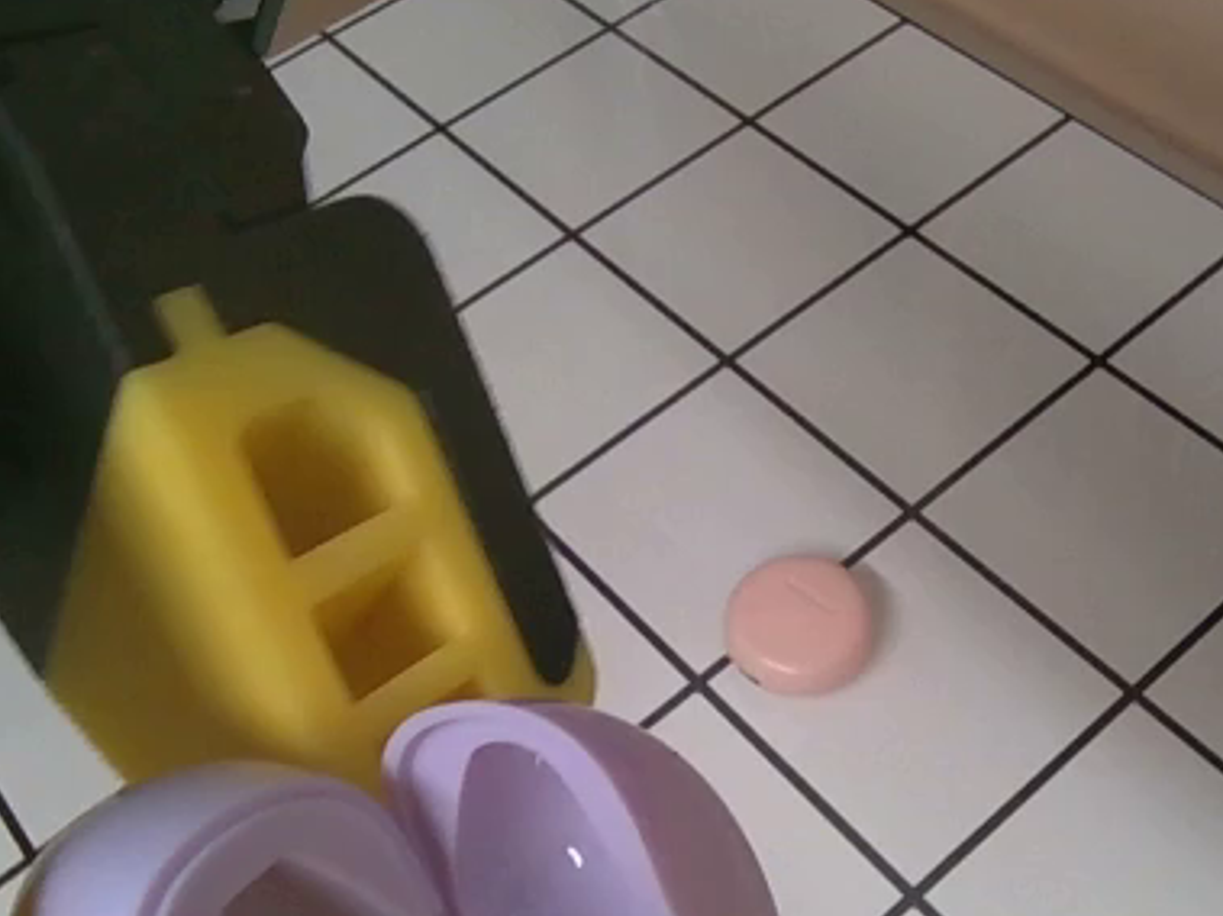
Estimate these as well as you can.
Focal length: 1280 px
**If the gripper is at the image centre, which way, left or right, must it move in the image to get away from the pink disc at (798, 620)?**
left

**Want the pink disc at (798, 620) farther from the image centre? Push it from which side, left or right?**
left

